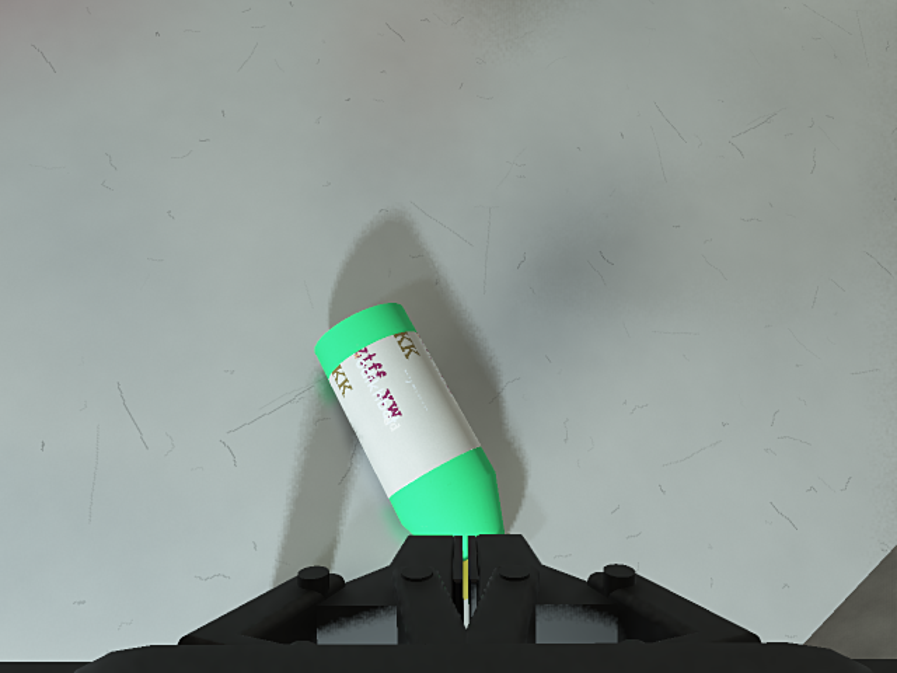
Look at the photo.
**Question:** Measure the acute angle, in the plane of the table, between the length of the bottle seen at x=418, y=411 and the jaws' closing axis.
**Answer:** about 61°

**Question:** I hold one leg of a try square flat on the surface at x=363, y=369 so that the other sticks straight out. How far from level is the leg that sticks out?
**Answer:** about 62°

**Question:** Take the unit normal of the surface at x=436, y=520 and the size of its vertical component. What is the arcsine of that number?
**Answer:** about 47°

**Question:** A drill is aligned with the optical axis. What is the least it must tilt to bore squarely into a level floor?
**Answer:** about 24°

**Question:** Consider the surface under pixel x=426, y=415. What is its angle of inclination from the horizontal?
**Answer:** about 8°

